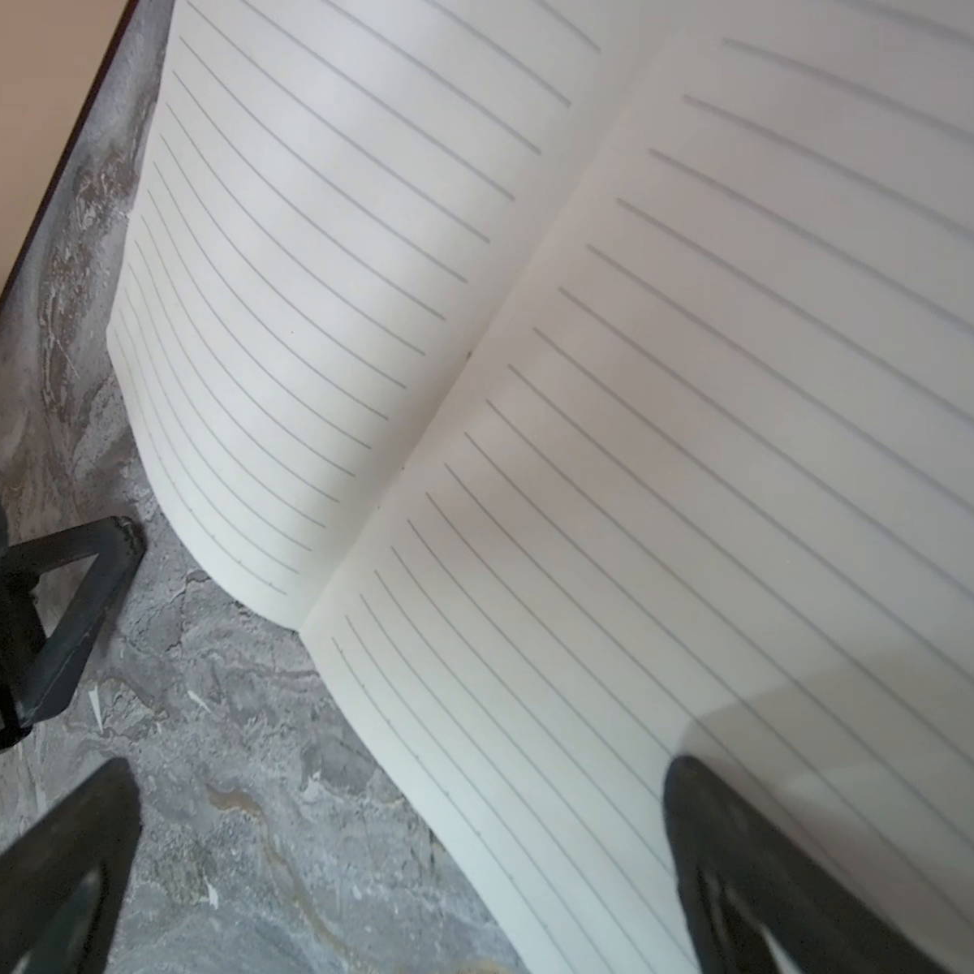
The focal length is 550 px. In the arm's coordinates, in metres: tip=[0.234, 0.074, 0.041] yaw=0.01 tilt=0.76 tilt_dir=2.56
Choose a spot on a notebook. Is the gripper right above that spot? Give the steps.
Notebook: at (661, 350)
Spot straight below the gripper: (503, 717)
Error right in the image ≈ 0.031 m
Error up in the image ≈ 0.073 m
Image right, in the arm's axes = (cos(yaw), sin(yaw)) = (cos(0.01), sin(0.01)) = (1.000, 0.010)
Image up, in the arm's axes = (-sin(yaw), cos(yaw)) = (-0.010, 1.000)
Move = error right · image right + error up · image up = 0.031 · (1.000, 0.010) + 0.073 · (-0.010, 1.000) = (0.030, 0.073) m
New position = tip + move = (0.234, 0.074) + (0.030, 0.073) = (0.264, 0.147) m
Length of the move = √(0.030² + 0.073²) = 0.079 m
Lined up (within 0.02 m)? 0.079 ≥ 0.02, so no
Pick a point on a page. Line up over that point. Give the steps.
Page: at (369, 147)
Spot straight below the gripper: (503, 717)
Error right in the image ≈ -0.021 m
Error up in the image ≈ 0.112 m
Image right, in the arm's axes = (cos(yaw), sin(yaw)) = (cos(0.01), sin(0.01)) = (1.000, 0.010)
Image up, in the arm's axes = (-sin(yaw), cos(yaw)) = (-0.010, 1.000)
Move = error right · image right + error up · image up = -0.021 · (1.000, 0.010) + 0.112 · (-0.010, 1.000) = (-0.022, 0.112) m
New position = tip + move = (0.234, 0.074) + (-0.022, 0.112) = (0.212, 0.186) m
Length of the move = √((-0.022)² + 0.112²) = 0.114 m
Lined up to begin with (within 0.02 m)? 0.114 ≥ 0.02, so no
